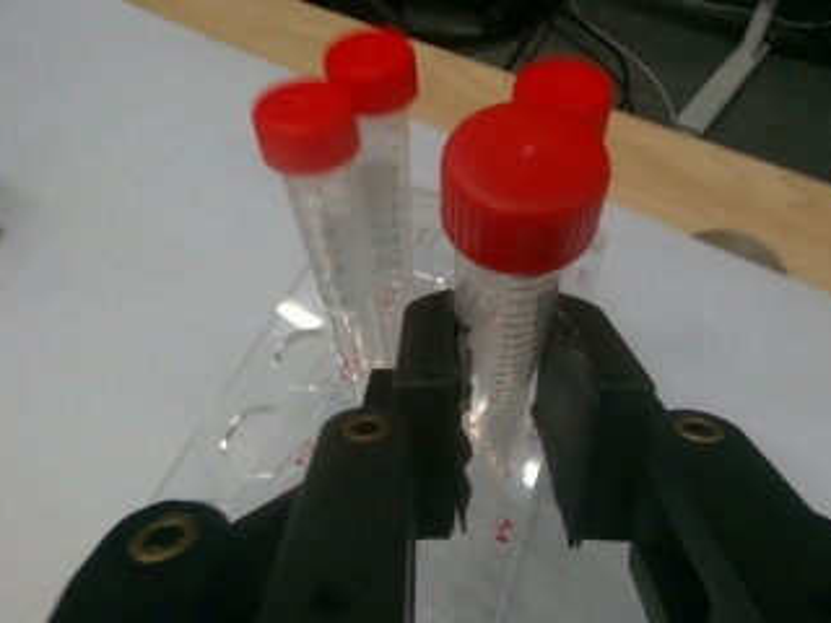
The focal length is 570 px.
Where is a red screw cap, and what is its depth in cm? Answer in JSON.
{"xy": [370, 58], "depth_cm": 12.3}
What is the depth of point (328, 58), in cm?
12.4
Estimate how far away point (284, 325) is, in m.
0.237
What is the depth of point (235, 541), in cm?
6.1
